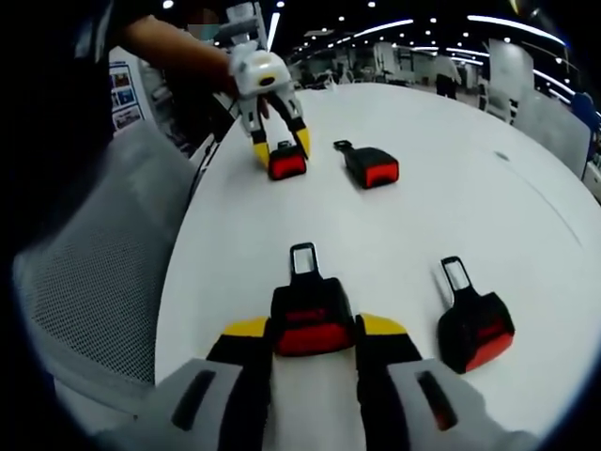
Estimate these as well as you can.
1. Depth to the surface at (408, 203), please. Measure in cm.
The surface at (408, 203) sits about 19.0 centimeters away.
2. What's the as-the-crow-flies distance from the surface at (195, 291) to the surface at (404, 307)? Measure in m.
About 0.176 meters.
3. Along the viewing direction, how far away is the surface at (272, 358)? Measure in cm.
Close to 10.9 centimeters.
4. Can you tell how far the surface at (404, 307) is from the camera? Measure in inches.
4.7 inches or so.
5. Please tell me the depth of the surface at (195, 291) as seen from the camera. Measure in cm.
Roughly 15.9 centimeters.
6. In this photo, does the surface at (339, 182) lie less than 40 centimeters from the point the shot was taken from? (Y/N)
Y.
